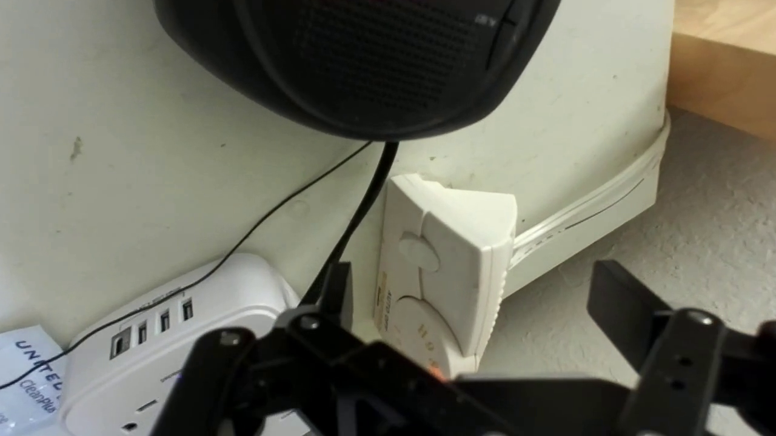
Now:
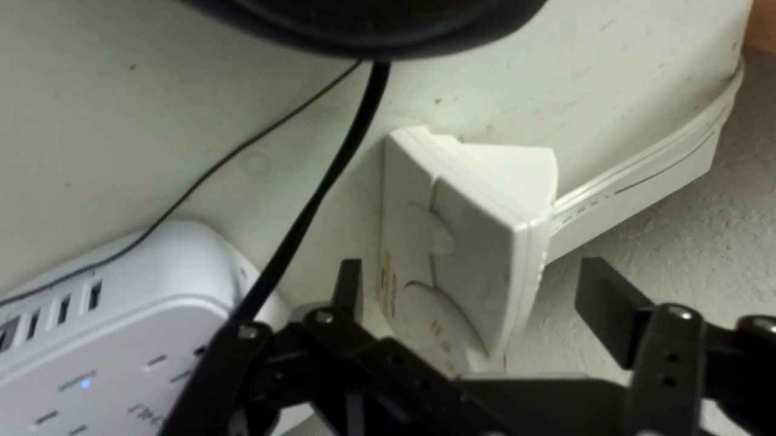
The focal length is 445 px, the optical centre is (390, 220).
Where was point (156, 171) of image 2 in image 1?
[228, 217]
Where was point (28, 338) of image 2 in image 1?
[140, 342]
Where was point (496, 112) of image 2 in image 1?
[477, 165]
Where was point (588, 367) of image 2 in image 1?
[565, 371]
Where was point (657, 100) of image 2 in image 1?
[602, 150]
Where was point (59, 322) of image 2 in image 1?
[163, 329]
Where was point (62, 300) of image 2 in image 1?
[161, 314]
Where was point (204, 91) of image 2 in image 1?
[267, 159]
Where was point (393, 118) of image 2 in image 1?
[398, 170]
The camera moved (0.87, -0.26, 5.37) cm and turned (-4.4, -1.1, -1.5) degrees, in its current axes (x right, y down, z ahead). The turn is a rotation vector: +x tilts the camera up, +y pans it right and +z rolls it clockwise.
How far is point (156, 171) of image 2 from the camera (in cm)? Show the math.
In image 1: (228, 217)
Lens distortion: small
Corrected for the turn = (228, 217) rotated by (4.4, 1.1, 1.5) degrees = (238, 179)
Parallax in x = 238 - 156 = 82 px
Pixels from centre = 238 - 390 = -152 px
Depth = (focal length · move right - pixels from centre · move ahead) / parallax = (445 · 0.87 - (-152) · 5.37) / 82 = (387.15 - (-816.24)) / 82 = 1203.39 / 82 = 14.7 cm
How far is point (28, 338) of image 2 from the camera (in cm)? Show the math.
In image 1: (140, 342)
Lens distortion: small
Corrected for the turn = (140, 342) rotated by (4.4, 1.1, 1.5) degrees = (153, 299)
Parallax in x = 153 - 28 = 125 px
Pixels from centre = 153 - 390 = -237 px
Depth = (focal length · move right - pixels from centre · move ahead) / parallax = (445 · 0.87 - (-237) · 5.37) / 125 = (387.15 - (-1272.69)) / 125 = 1659.84 / 125 = 13.3 cm
